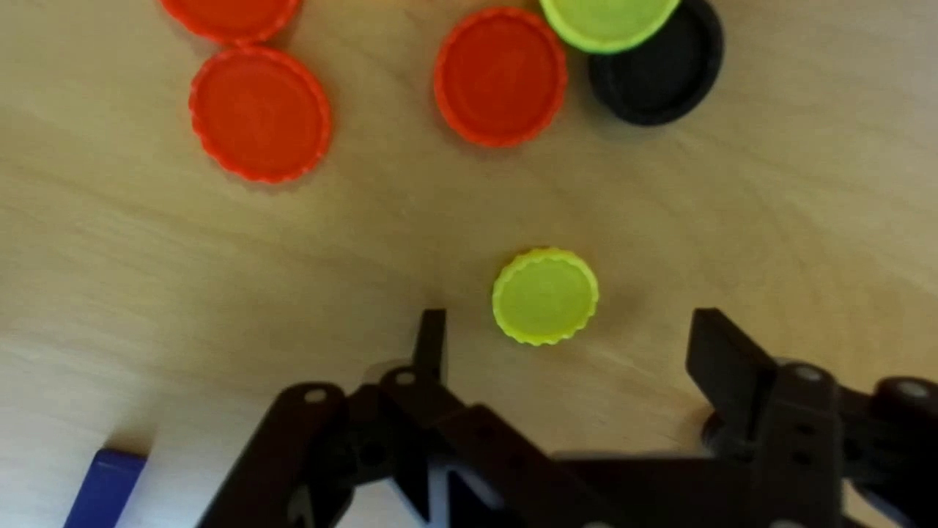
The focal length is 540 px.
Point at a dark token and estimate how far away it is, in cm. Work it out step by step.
Position in the image: (659, 70)
Endpoints: (604, 104), (723, 33)
Apparent size = sqrt((723 - 604)^2 + (104 - 33)^2) = 139 px
Real size ≈ 3.1 cm
Distance from the camera = focal length * real size / apparent size = 540 * 3.1 / 139 = 12.0 cm
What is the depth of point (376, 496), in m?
0.202
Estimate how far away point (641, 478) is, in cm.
9.0
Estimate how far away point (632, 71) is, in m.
0.128
